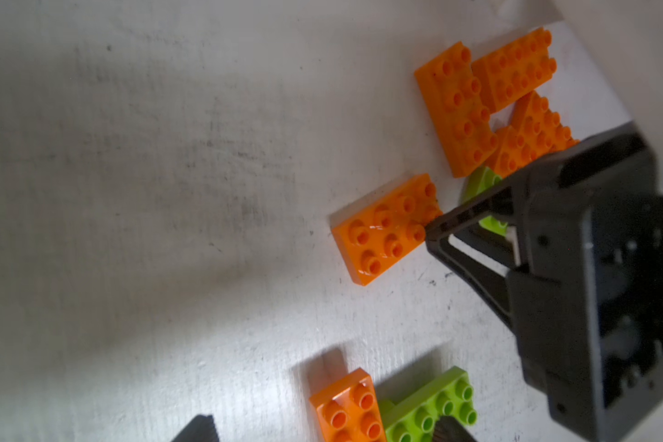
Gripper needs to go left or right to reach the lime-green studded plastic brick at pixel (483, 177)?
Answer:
right
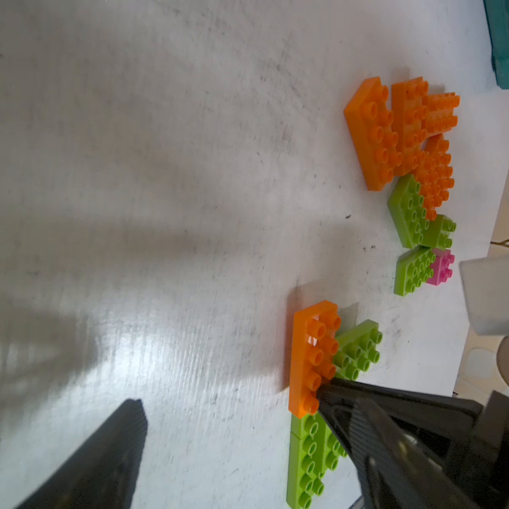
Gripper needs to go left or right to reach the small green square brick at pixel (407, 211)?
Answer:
right
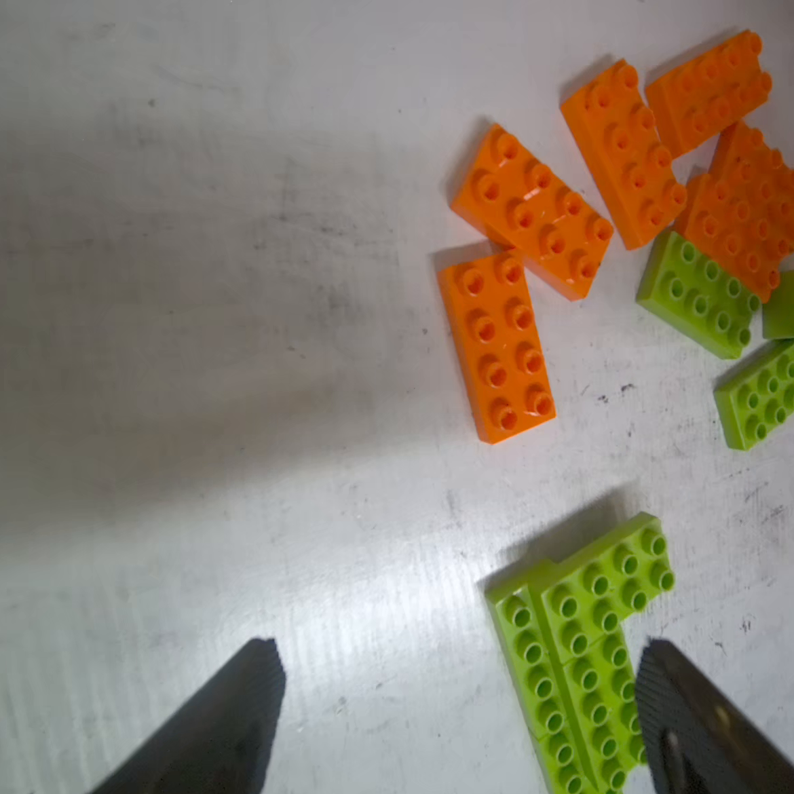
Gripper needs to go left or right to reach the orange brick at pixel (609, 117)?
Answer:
right
